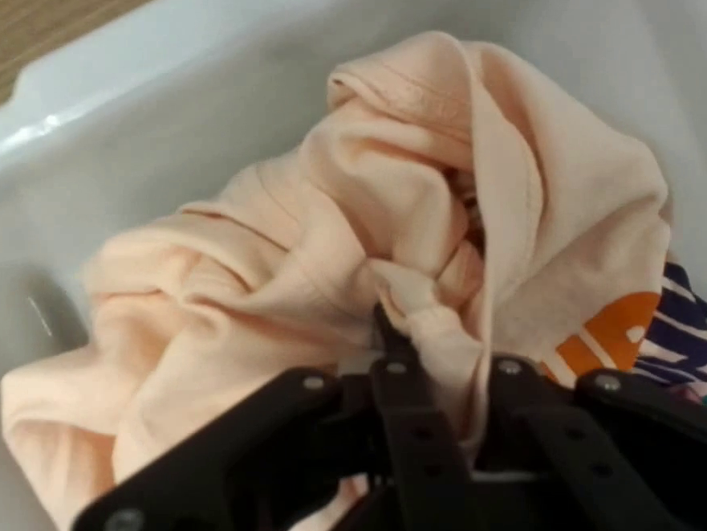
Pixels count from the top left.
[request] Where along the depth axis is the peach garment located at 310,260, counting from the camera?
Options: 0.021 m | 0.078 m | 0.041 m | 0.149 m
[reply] 0.149 m
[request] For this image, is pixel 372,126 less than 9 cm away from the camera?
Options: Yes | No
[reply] No
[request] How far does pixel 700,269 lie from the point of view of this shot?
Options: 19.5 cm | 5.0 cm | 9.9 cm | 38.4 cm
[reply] 19.5 cm
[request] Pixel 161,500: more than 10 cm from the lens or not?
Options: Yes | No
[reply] No
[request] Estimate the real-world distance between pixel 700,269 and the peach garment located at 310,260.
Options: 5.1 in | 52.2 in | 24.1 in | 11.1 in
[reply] 5.1 in
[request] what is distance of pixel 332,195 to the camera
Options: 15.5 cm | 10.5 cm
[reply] 15.5 cm
